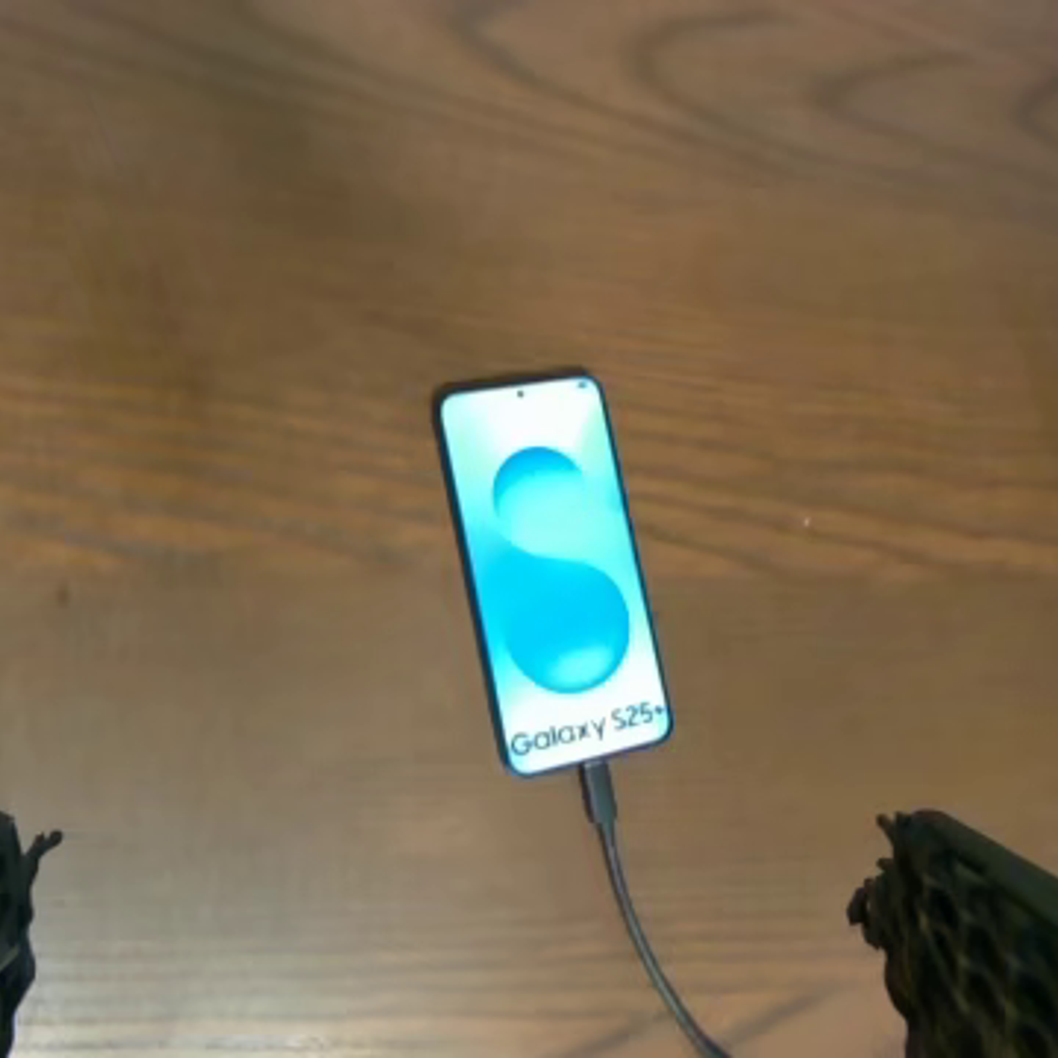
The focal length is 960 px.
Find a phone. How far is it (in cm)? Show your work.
Location: (521, 427)
Endpoints: (515, 378), (590, 758)
Size in the image = √((590 − 515)² + (758 − 378)²) = 387 px
True size ≈ 15.8 cm
Depth = focal length × true size / size in the image = 960 × 15.8 / 387 = 39.2 cm
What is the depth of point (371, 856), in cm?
36.1
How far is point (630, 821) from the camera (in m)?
0.394
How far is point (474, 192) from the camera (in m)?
0.413
